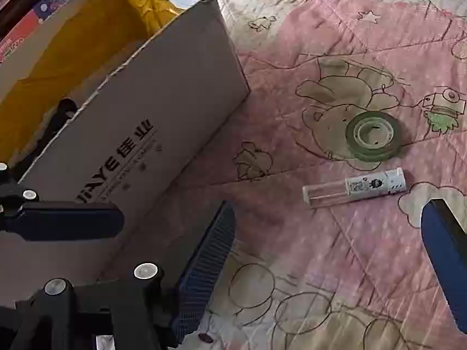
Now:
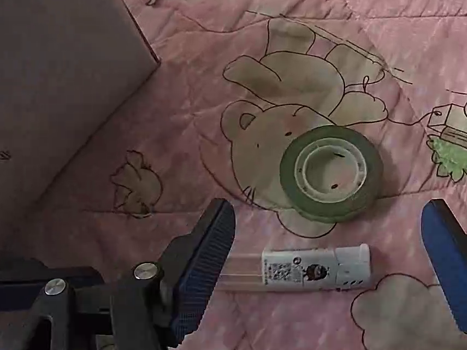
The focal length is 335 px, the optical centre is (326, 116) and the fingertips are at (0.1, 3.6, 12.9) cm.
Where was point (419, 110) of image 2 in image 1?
[417, 98]
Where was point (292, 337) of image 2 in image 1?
[368, 226]
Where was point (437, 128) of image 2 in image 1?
[428, 106]
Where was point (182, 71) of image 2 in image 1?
[268, 94]
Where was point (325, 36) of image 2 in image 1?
[354, 64]
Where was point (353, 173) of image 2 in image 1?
[385, 134]
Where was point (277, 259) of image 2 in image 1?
[353, 180]
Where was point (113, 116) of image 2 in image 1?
[225, 124]
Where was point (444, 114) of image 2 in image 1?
[432, 99]
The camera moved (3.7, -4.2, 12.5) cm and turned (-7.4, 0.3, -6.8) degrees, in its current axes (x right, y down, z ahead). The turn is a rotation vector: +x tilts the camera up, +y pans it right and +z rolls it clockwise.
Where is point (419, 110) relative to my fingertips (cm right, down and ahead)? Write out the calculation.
Match in image 1: (417, 98)
Lens distortion: small
Corrected for the turn = (417, 98) rotated by (7.4, -0.3, 6.8) degrees = (420, 65)
Shift in y = 65 − 110 = -45 px
Pixels from centre = 65 − 116 = -51 px
Depth = (focal length × move down − pixels from centre × move ahead) / shift = (335 × (-4.2) − (-51) × 12.5) / (-45) = (-1407 − (-637.5)) / (-45) = -769.5 / (-45) = 17.1 cm
Right of the camera = (x − centre x) × depth / focal length = (419 − 326) × 17.1 / 335 = 4.7 cm
Down from the camera = (y − centre y) × depth / focal length = (110 − 116) × 17.1 / 335 = -0.3 cm
Offset = (right, down, depth) − fingertips = (4.7, -0.3, 17.1) − (0.1, 3.6, 12.9) = (4.6, -3.9, 4.2) cm
If I closed now, would that point be between the fingertips? no
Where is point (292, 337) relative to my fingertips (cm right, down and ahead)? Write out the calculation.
Match in image 1: (368, 226)
Lens distortion: too large to triangulate
Depth ≈ 12.6 cm
Right of the camera ≈ -1.5 cm
Down from the camera ≈ 9.9 cm
Offset = (right, down, depth) − fingertips = (-1.5, 9.9, 12.6) − (0.1, 3.6, 12.9) = (-1.6, 6.3, -0.3) cm
If I closed now, would that point be between the fingertips? no
